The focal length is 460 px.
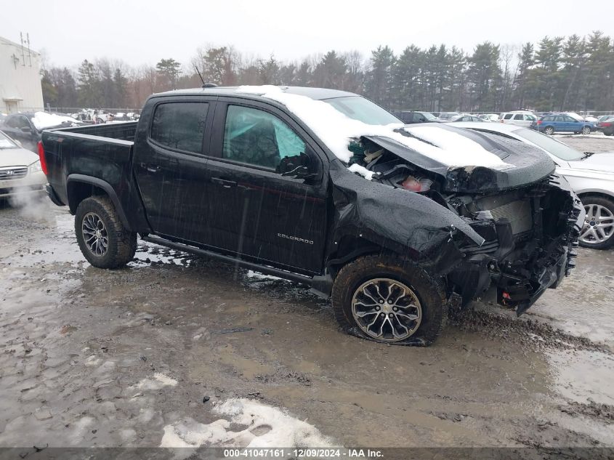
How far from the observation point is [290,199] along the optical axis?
3.87 meters

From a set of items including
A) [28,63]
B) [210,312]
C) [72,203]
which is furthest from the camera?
[28,63]

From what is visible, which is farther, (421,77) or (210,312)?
(421,77)

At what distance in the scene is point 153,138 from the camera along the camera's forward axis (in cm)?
470

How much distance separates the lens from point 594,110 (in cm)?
5375

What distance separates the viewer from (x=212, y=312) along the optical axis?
4398 mm

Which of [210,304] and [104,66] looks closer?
[210,304]

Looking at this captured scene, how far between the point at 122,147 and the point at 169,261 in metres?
1.64

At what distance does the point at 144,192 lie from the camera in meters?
4.81

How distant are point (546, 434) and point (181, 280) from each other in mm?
3834

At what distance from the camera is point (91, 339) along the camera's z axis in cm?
389

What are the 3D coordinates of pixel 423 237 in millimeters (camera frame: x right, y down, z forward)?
(822, 51, 3236)

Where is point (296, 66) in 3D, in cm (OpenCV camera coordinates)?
(-139, -2079, 5822)

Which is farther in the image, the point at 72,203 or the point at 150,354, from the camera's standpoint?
the point at 72,203

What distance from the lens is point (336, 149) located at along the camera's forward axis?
373 centimetres

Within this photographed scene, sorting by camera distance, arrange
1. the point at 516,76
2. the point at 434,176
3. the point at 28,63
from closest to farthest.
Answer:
the point at 434,176
the point at 28,63
the point at 516,76

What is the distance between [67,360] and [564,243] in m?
4.21

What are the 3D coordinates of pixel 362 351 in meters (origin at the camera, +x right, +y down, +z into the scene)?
(0.45, 0.97, 3.67)

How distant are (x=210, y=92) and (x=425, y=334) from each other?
9.77ft

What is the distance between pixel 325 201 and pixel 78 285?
10.2 ft

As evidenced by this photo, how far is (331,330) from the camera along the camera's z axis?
406 centimetres

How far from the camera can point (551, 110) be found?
2158 inches

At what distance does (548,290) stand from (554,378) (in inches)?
76.1
